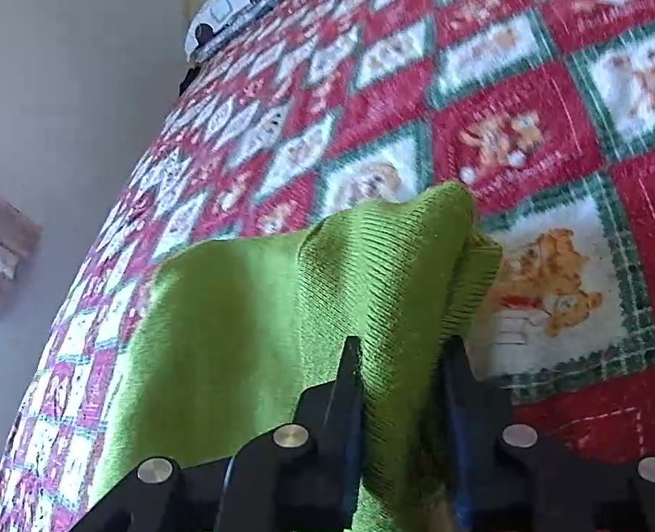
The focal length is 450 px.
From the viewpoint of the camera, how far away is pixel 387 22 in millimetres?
431

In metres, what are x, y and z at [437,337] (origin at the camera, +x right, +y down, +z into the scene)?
(0.029, 0.019, 0.116)

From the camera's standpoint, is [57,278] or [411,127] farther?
[57,278]

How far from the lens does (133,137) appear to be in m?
1.890

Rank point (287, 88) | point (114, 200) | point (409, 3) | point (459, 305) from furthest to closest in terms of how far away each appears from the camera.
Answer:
point (114, 200) > point (287, 88) > point (409, 3) > point (459, 305)

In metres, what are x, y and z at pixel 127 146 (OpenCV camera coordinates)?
(-0.926, -0.517, 1.854)

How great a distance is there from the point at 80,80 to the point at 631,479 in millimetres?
2242

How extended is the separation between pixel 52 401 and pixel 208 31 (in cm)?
118.5

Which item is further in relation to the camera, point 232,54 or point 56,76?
point 56,76

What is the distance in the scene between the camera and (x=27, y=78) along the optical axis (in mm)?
1512

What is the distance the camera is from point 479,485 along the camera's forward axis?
0.070 m

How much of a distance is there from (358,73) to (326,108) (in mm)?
46

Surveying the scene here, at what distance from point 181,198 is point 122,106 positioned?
66.34 inches

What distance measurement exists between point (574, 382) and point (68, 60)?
226.1cm

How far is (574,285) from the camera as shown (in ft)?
0.485

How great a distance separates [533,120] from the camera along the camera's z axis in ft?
0.685

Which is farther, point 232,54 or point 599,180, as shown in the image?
point 232,54

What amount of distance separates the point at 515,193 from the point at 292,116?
31.1cm

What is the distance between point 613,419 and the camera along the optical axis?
0.368ft

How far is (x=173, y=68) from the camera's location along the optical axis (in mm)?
1817

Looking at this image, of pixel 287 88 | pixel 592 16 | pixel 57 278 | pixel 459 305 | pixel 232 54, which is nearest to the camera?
pixel 459 305

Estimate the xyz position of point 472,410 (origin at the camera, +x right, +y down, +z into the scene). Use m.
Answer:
(0.030, 0.031, 0.089)

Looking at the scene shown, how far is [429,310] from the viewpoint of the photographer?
0.119m
